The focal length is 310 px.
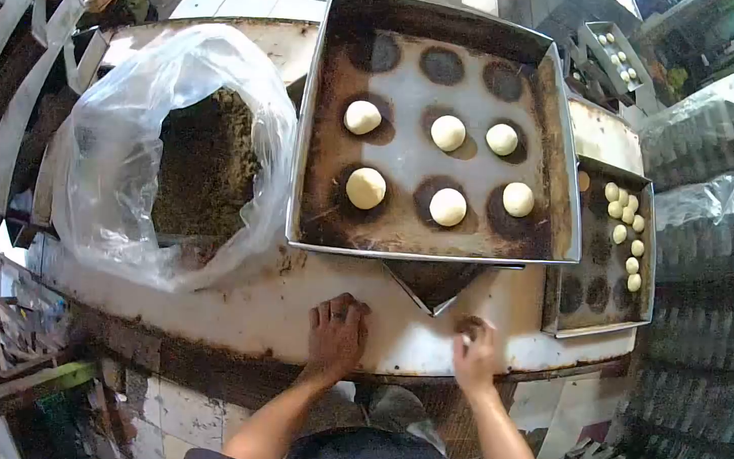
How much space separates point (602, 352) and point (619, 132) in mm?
652

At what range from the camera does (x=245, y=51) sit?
26.2cm

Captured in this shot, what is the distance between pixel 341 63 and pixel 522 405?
1.942 meters

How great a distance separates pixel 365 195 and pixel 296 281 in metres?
0.242

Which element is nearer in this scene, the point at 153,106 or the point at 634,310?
the point at 153,106

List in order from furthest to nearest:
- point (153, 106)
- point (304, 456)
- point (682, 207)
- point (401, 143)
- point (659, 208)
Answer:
point (659, 208) → point (682, 207) → point (304, 456) → point (401, 143) → point (153, 106)

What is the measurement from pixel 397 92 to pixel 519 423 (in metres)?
1.938

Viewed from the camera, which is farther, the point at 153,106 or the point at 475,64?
the point at 475,64

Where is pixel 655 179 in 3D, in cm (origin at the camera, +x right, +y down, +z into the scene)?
(196.3, -33.2, 142.3)

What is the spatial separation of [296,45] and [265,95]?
0.406 m

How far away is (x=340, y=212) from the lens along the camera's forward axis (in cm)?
42.4

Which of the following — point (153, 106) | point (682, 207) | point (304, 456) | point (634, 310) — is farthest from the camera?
point (682, 207)

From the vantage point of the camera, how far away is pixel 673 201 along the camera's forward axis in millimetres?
1184

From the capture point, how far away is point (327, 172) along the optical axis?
0.425 metres

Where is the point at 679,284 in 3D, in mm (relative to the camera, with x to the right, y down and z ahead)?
(2012, 388, 1225)

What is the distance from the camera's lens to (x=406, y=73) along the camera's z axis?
0.456m

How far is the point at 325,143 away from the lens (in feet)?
1.413

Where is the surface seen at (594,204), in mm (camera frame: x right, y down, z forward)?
(577, -59, 638)

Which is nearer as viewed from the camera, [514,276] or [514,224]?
[514,224]

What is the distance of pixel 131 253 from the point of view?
11.91 inches

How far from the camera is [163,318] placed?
0.513 metres

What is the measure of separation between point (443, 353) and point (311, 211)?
15.16 inches

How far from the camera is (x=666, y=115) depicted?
4.146ft
